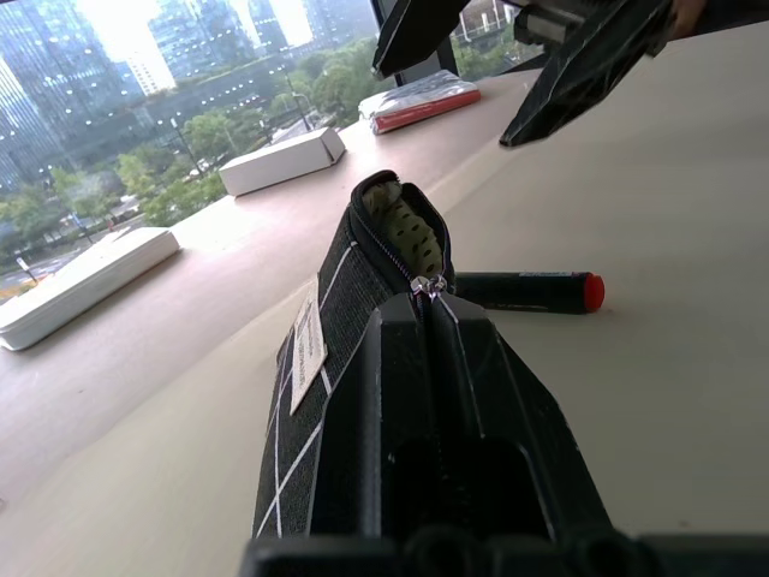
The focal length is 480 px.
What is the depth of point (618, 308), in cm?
20.2
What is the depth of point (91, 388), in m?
0.337
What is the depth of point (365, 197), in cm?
15.8
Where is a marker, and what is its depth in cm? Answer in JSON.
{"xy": [572, 293], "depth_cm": 21.0}
